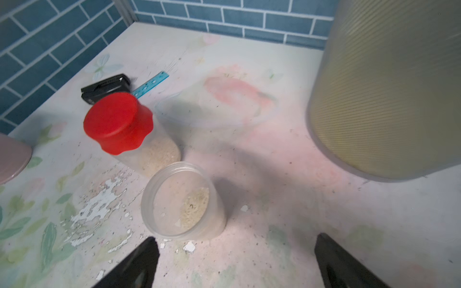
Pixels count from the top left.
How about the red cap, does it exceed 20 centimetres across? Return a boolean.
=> false
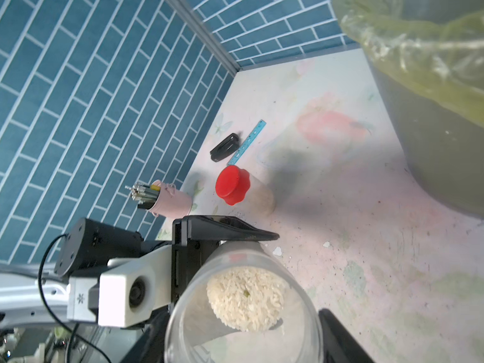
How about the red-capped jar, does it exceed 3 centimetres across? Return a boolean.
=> true
